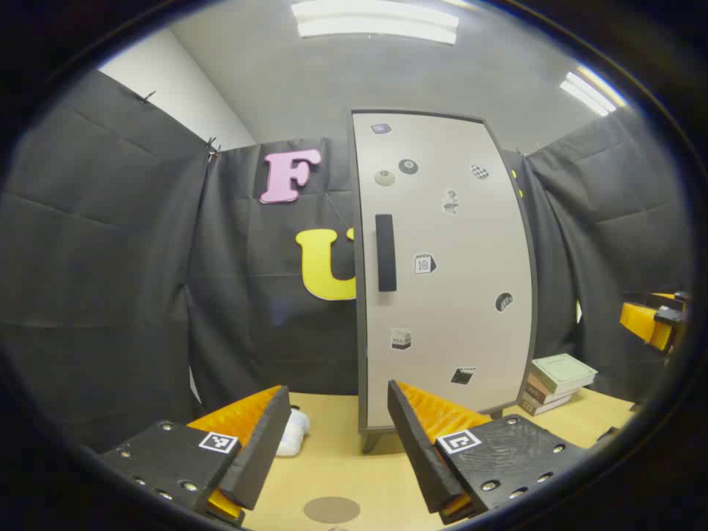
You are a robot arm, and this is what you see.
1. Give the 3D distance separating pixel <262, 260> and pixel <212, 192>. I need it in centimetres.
Around 54.9 cm.
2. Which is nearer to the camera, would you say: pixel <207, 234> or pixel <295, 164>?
Pixel <207, 234>.
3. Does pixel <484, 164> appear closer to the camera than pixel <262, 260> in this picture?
Yes.
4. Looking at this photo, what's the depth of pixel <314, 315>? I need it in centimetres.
Around 92.8 cm.
